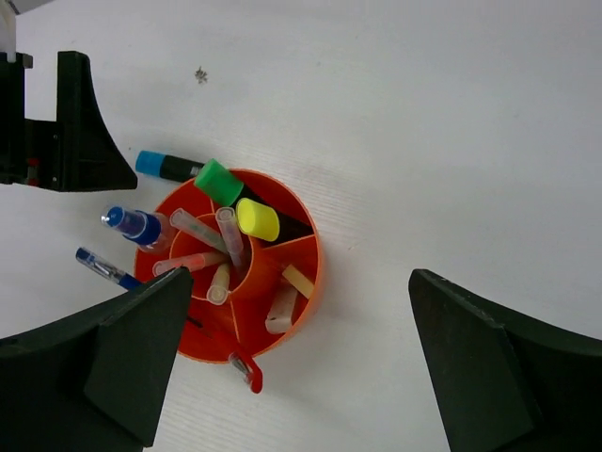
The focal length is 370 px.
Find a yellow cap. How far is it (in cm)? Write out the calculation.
Pixel: (258, 218)
Opposite edges: (252, 235), (262, 205)
Span in the image = sqrt((262 - 252)**2 + (235 - 205)**2) = 32 px
Actual span ~ 2.2 cm
Depth = focal length * actual span / span in the image = 370 * 2.2 / 32 = 25.4 cm
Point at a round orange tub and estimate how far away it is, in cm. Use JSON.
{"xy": [241, 315], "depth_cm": 26.9}
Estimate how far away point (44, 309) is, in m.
0.397
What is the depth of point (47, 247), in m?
0.415
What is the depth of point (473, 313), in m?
0.094
